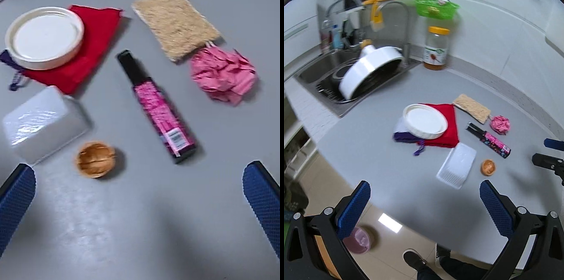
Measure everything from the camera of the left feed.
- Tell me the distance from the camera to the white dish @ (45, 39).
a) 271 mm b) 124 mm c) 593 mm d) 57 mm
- a) 271 mm
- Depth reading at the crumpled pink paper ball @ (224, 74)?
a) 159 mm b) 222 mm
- b) 222 mm
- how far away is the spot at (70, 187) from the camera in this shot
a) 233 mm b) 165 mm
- a) 233 mm
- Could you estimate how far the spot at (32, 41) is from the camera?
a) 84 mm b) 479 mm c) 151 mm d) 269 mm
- d) 269 mm
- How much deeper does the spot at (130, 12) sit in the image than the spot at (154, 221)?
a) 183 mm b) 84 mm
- b) 84 mm
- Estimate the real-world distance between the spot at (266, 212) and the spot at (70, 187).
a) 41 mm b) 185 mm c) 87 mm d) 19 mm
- b) 185 mm
